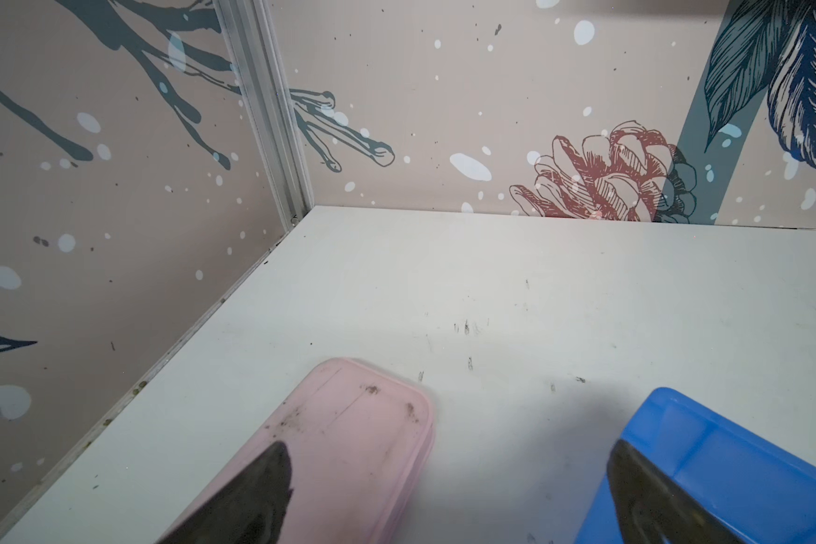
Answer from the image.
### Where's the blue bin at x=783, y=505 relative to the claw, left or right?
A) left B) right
B

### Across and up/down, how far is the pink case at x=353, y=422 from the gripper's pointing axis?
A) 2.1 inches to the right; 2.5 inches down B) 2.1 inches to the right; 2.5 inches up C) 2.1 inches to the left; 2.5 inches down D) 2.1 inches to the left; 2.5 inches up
C

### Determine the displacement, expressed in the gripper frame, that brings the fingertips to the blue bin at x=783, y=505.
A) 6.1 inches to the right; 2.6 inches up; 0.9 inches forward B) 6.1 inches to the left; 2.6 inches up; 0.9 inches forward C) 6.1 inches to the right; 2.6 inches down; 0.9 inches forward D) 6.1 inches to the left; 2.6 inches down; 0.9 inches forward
C

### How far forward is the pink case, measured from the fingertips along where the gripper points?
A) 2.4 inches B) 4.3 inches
A

